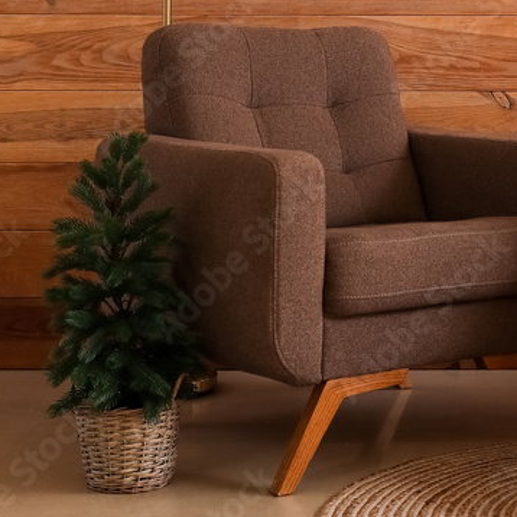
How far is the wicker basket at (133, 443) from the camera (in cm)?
231.1
